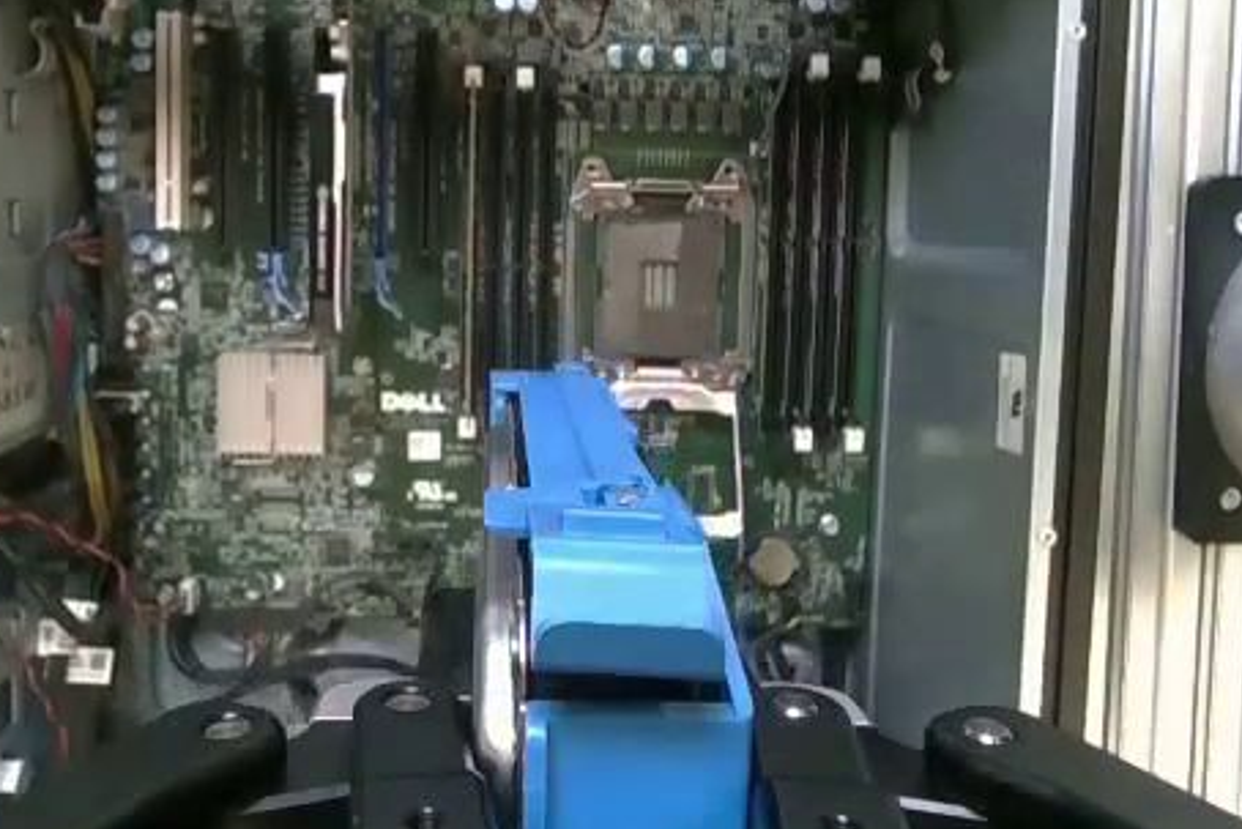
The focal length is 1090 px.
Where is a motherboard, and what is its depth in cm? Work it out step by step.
Location: (408, 165)
Endpoints: (118, 272), (878, 252)
Size in pixels = √((878 − 118)² + (272 − 252)²) = 760 px
True size ≈ 31.3 cm
Distance = focal length × true size / size in pixels = 1090 × 31.3 / 760 = 44.9 cm
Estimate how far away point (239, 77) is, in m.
0.441
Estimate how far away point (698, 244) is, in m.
0.444
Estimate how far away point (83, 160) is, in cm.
44.6
